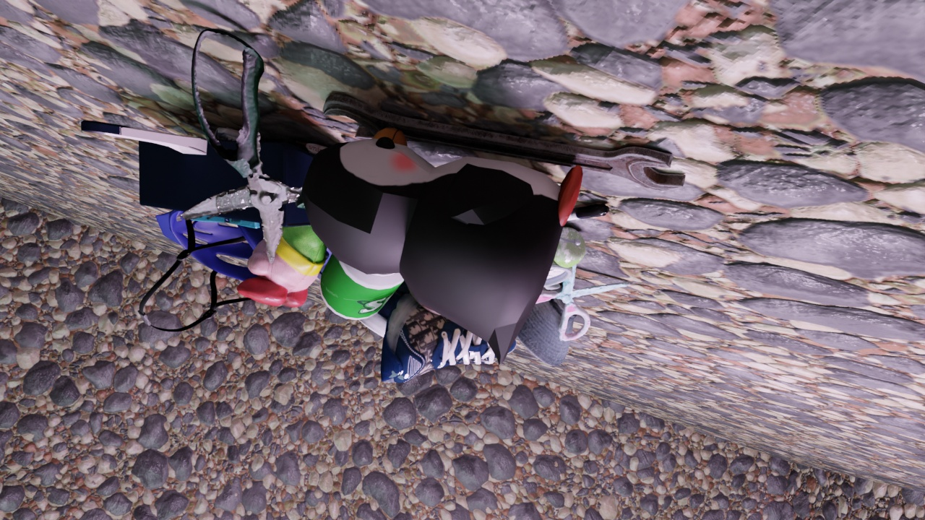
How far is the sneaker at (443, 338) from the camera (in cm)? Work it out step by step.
Edge pixels: (380, 358), (496, 357)
Actual size parallel to the image plane ≈ 14.6 cm
Size in the image = √((496 − 380)² + (358 − 357)²) = 116 px
Focal length ≈ 660 px
Depth = focal length × actual size / size in the image = 660 × 14.6 / 116 = 83.1 cm
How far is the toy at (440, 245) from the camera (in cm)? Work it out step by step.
Edge pixels: (306, 174), (552, 266)
Actual size parallel to the image plane ≈ 18.8 cm
Size in the image = √((552 − 306)² + (266 − 174)²) = 263 px
Depth = focal length × actual size / size in the image = 660 × 18.8 / 263 = 47.2 cm
